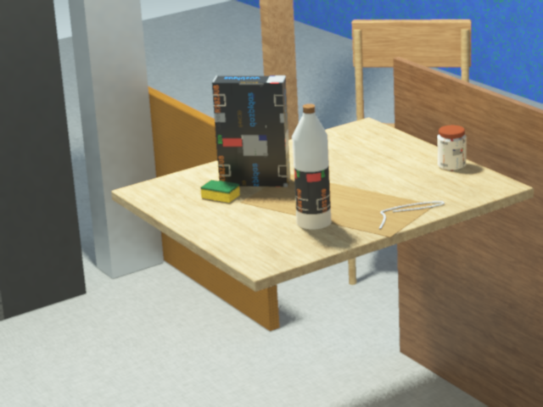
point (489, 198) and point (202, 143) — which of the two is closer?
point (489, 198)

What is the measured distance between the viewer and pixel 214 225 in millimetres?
3851

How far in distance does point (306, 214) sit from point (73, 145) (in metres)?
3.201

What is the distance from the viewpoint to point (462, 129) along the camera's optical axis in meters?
4.085

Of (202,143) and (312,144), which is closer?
(312,144)

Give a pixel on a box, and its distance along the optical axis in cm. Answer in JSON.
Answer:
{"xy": [252, 131], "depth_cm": 400.3}

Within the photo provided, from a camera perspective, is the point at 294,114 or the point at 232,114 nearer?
the point at 232,114

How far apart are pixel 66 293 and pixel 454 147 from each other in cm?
184.2

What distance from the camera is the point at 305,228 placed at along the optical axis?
12.452 ft

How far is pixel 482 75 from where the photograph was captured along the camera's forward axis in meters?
7.282

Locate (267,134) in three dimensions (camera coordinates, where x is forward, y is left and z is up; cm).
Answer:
(400.0, 1.0, 18.2)

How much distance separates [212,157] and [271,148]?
1101 mm

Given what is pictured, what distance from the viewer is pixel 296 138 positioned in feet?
12.191

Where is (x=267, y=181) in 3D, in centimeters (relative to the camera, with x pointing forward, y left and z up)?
(405.5, 1.0, 5.8)

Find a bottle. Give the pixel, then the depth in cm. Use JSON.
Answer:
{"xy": [311, 171], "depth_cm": 372.9}

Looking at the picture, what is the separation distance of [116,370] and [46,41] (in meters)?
1.110

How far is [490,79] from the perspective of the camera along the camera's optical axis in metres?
7.238

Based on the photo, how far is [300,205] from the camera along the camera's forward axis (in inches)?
148.78

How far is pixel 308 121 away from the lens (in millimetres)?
3703
